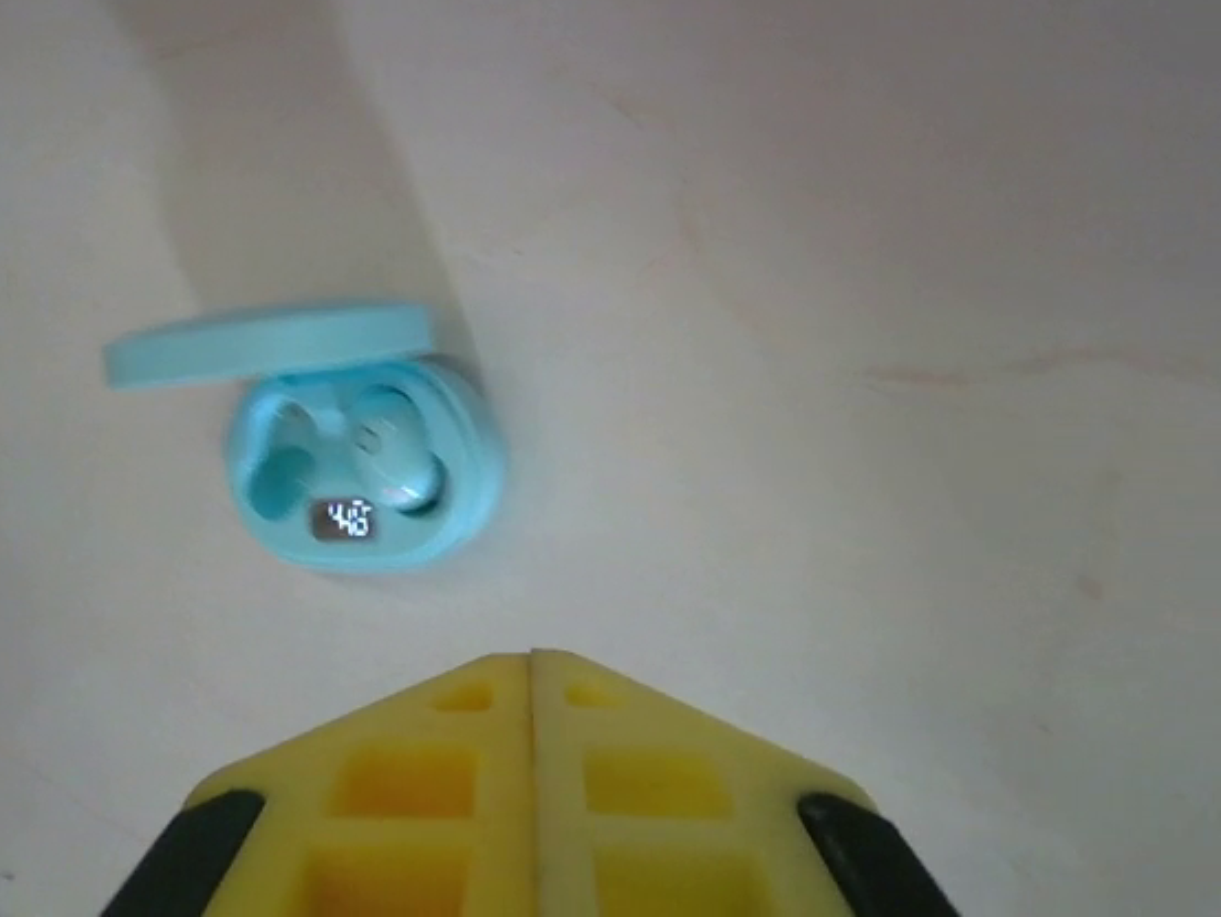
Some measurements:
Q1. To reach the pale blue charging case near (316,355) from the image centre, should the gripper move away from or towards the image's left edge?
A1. towards

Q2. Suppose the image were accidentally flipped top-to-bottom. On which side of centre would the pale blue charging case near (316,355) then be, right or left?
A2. left

